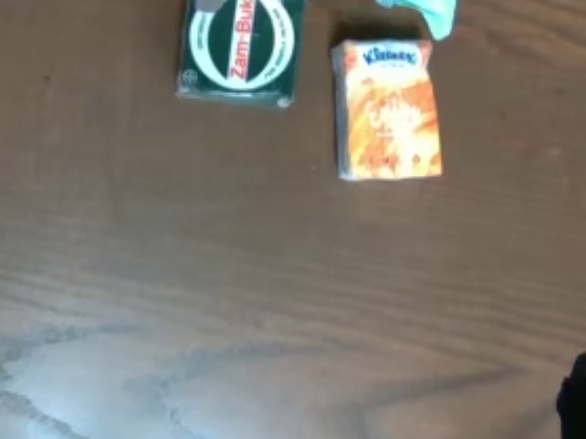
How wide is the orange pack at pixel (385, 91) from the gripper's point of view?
Looks like 51 mm.
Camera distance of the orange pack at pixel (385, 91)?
That's 357 mm.
